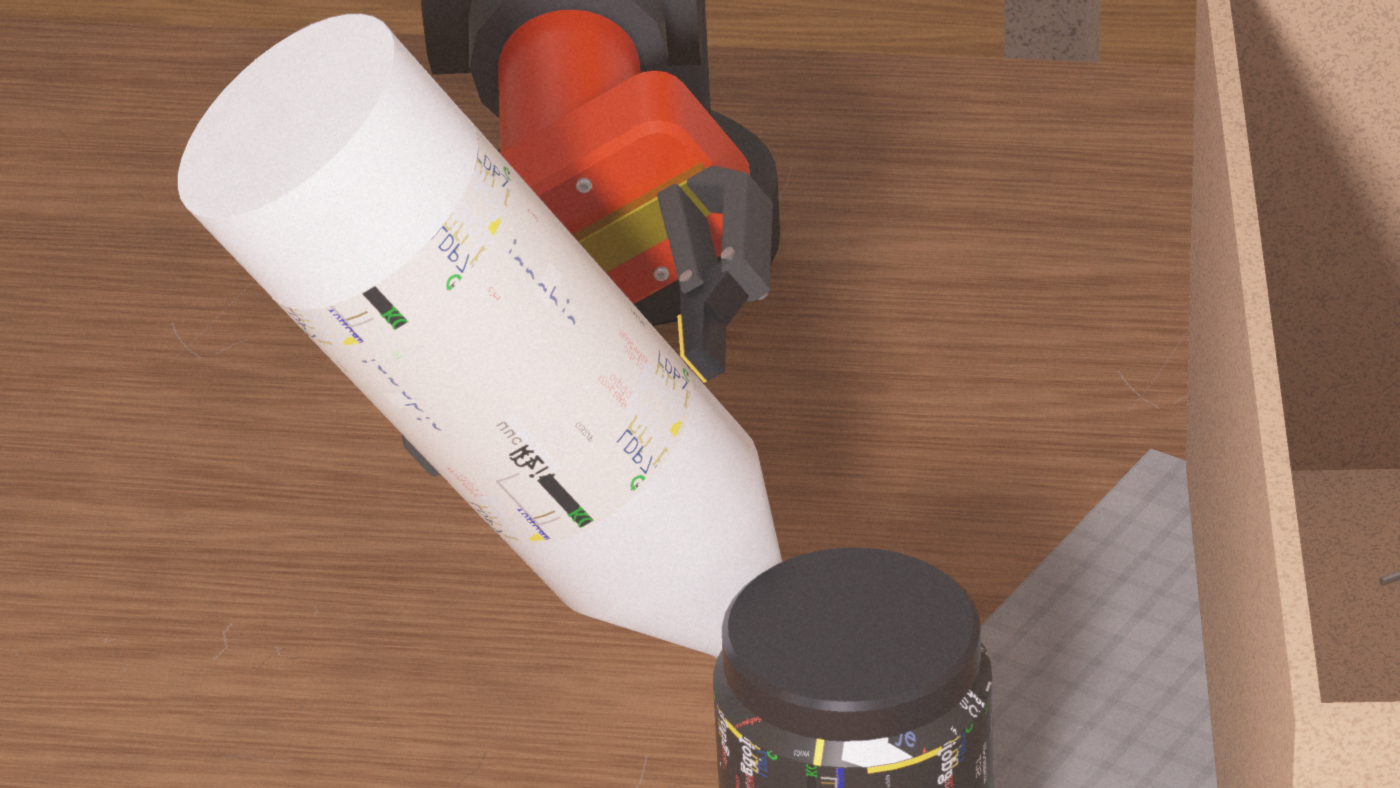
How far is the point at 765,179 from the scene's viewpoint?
1.683 meters

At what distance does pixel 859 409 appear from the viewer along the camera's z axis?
5.316 ft

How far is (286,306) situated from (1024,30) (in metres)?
1.796

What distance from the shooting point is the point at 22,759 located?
1.482 metres

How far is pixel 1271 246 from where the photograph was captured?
1518 mm

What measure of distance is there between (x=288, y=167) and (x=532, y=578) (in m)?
0.340

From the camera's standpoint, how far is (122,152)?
5.851 ft

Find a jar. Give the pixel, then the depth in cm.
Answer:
(853, 677), 128.4 cm

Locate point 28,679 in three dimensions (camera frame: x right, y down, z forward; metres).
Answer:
(-0.228, 0.097, 1.516)

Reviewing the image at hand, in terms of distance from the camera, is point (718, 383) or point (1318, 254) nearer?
point (1318, 254)

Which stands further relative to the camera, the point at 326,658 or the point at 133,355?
the point at 133,355

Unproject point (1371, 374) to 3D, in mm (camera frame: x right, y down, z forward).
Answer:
(232, -7, 1548)

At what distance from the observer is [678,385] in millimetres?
1320

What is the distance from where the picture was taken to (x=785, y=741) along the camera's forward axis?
4.229 feet

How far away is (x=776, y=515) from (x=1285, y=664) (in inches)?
17.01

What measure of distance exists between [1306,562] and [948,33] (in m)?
1.780

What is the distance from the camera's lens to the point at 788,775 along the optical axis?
1292mm
